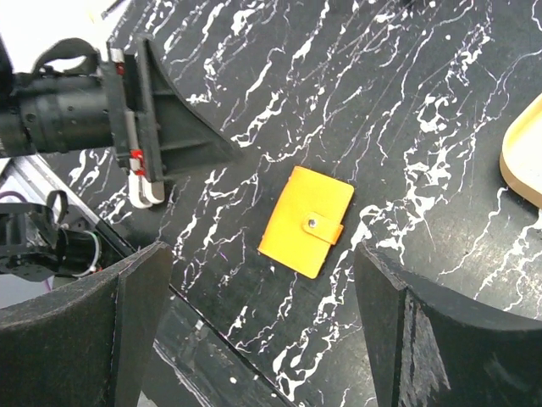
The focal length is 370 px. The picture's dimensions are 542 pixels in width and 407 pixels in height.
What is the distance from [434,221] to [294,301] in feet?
0.542

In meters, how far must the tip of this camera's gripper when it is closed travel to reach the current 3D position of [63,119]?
0.201

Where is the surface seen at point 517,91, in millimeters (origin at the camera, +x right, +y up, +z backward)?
(239, 108, -347)

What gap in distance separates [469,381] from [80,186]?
635 mm

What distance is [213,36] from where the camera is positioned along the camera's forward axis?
545 mm

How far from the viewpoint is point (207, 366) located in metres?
0.422

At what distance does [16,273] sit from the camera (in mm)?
431

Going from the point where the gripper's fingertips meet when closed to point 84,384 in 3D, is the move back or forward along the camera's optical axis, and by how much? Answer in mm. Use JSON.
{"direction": "back", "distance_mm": 67}

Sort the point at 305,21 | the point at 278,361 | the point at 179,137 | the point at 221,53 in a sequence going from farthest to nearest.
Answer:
the point at 221,53 → the point at 305,21 → the point at 278,361 → the point at 179,137

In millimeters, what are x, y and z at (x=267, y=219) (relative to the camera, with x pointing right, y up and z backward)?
(-4, -19, -433)

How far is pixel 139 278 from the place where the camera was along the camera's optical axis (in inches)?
4.54

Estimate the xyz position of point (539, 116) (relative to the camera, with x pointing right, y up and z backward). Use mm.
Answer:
(238, 77, -317)

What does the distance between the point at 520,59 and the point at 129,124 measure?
1.204ft

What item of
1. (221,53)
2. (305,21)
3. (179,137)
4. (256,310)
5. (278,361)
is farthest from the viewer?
(221,53)

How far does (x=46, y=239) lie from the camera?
43.7cm

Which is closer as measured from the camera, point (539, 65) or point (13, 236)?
point (539, 65)

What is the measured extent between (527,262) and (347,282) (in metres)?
0.161

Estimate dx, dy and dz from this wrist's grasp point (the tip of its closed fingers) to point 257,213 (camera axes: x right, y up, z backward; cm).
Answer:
(-1.1, 0.7, -29.1)

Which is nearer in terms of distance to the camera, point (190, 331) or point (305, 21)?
point (190, 331)

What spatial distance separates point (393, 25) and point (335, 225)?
245 millimetres

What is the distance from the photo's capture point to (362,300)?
0.131 metres

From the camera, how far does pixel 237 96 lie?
1.634 feet

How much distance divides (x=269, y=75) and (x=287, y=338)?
1.067ft

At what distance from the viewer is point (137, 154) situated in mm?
278

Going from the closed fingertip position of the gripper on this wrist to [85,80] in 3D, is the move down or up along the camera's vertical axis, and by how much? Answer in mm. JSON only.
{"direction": "up", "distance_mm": 109}

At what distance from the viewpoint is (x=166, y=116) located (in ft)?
0.890
